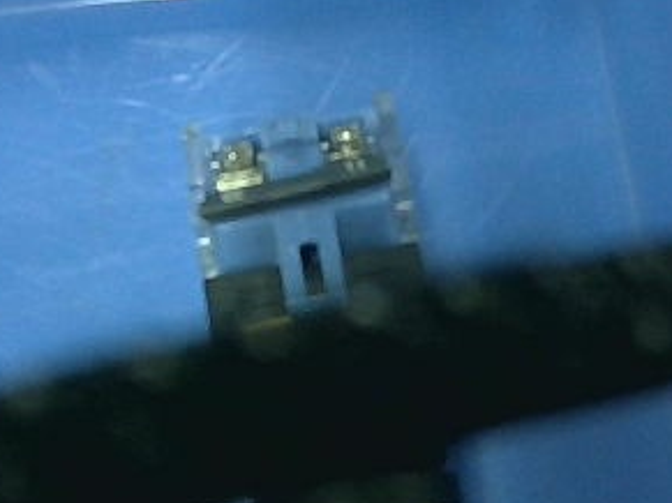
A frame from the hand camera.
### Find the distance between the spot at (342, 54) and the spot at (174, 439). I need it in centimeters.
8.9 cm

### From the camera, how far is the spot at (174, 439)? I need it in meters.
0.125 m

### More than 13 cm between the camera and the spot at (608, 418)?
yes

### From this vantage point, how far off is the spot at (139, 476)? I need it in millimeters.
125 mm

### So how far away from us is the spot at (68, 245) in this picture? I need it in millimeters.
182 mm

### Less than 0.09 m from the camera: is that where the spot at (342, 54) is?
no

